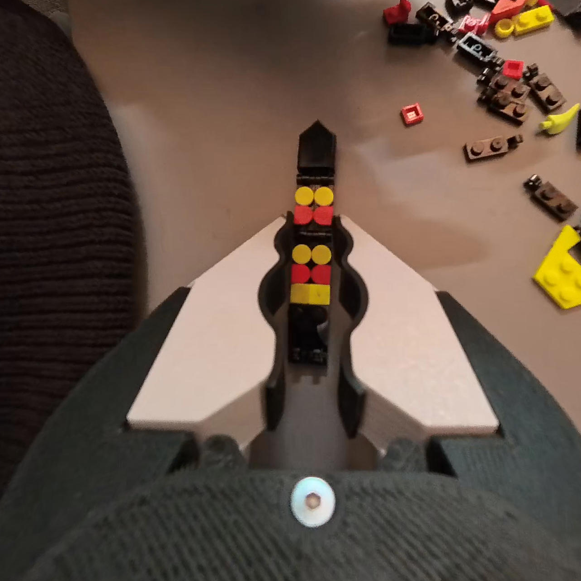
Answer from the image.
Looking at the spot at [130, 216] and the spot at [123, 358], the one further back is the spot at [130, 216].
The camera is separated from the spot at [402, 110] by 15 cm.
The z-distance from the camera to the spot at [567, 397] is 14 cm.
